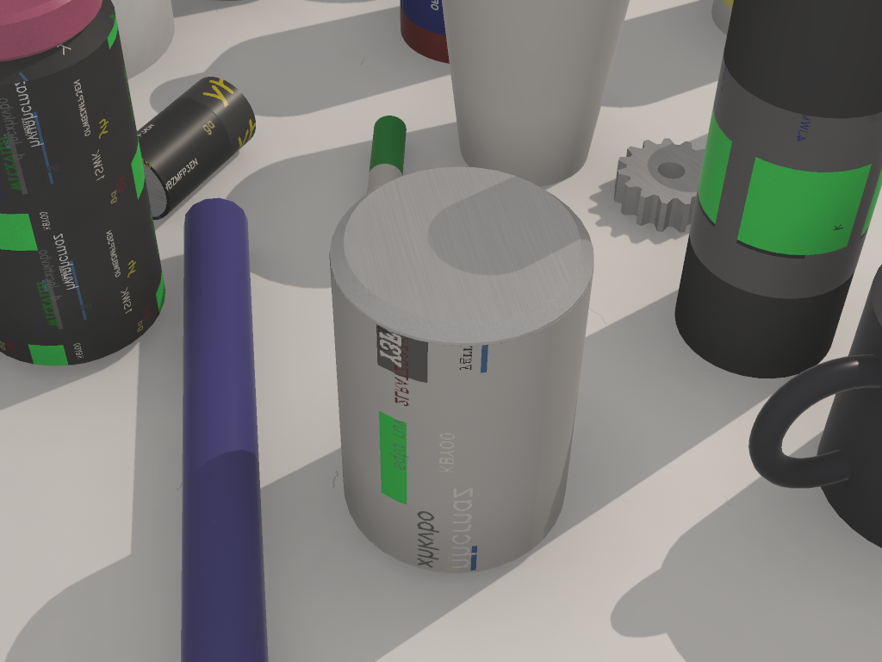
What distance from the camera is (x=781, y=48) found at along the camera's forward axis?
0.391 meters

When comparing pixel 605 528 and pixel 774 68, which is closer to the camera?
pixel 774 68

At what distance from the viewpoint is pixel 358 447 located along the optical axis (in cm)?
39.3

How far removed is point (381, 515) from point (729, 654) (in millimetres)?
114

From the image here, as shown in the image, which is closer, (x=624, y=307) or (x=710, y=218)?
(x=710, y=218)

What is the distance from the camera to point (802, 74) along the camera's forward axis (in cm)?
39.2

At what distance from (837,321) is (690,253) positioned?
0.060 metres

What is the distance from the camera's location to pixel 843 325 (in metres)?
0.501

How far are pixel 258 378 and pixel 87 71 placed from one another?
0.129 meters

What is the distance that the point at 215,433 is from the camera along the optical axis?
16.70 inches

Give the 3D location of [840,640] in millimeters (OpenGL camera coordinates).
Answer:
(122, -95, -401)

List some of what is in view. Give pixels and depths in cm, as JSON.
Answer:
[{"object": "battery", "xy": [387, 152], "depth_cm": 55.2}, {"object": "gear", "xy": [659, 184], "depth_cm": 53.8}]

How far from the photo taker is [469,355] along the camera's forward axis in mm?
344

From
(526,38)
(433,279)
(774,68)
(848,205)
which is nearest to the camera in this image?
(433,279)

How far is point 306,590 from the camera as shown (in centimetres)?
41.2

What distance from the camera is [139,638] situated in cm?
39.9

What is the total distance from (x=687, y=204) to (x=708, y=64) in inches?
5.09

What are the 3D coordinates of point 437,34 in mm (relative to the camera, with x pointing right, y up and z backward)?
(-2, 139, -618)
